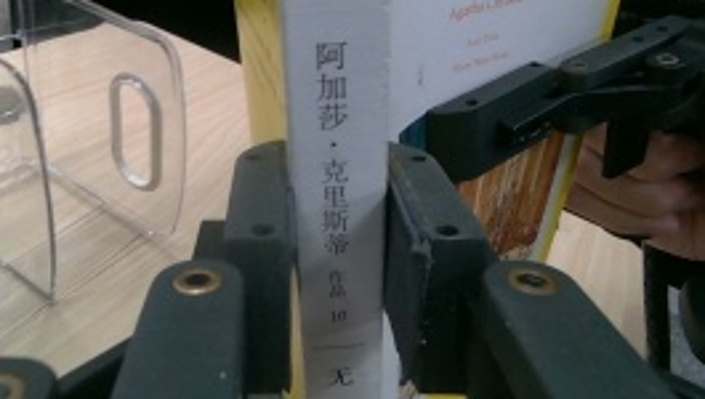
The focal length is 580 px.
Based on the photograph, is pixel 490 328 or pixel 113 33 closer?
pixel 490 328

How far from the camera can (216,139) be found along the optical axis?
19.60 inches

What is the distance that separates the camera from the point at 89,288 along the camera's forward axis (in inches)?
13.11

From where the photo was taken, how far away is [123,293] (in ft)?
1.106

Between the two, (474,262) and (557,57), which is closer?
(474,262)

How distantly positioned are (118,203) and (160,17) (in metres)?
1.169

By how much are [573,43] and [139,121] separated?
0.804 ft

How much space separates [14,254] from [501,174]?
298 mm

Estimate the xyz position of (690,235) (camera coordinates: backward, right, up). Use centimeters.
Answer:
(-24.3, 13.0, -1.3)

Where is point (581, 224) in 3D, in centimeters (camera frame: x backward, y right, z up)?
(-52.9, 19.5, -2.0)

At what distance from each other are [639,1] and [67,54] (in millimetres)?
300

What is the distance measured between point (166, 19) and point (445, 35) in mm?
1417

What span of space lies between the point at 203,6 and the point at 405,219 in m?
1.383

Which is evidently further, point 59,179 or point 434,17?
point 59,179

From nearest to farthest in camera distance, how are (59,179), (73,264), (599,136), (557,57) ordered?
(557,57)
(599,136)
(73,264)
(59,179)

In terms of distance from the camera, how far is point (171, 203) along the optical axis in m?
0.357

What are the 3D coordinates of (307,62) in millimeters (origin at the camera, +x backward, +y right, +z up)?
(-77, -6, 18)

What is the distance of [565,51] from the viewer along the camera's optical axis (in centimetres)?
18.6

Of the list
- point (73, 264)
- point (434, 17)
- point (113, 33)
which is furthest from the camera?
point (73, 264)

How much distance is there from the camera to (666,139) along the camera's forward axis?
0.697 ft

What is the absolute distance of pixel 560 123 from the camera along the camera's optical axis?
171mm

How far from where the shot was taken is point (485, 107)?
0.151 metres

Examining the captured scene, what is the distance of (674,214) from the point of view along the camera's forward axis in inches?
9.22
